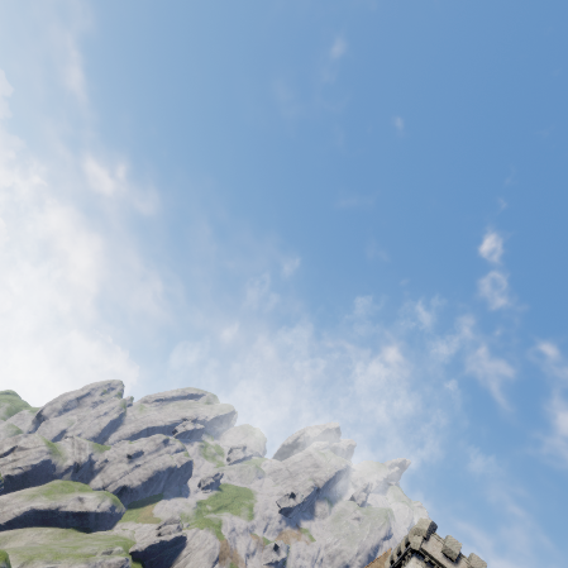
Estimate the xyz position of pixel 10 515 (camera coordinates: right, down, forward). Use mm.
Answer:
(-48197, 41655, 72957)

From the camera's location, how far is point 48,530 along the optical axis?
75.4m

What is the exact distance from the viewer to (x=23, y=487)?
81.1 meters

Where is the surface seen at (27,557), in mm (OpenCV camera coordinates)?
(-37313, 40431, 59635)

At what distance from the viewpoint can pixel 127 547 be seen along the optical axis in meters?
73.4

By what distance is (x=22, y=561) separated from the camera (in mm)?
58551

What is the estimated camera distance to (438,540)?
3666 centimetres

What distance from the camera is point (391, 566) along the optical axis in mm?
41719

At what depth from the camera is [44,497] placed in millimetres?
78062

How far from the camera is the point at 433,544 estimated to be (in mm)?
36342

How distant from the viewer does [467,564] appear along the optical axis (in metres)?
35.3

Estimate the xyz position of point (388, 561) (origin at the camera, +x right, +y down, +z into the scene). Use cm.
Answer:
(1218, 3182, 4387)
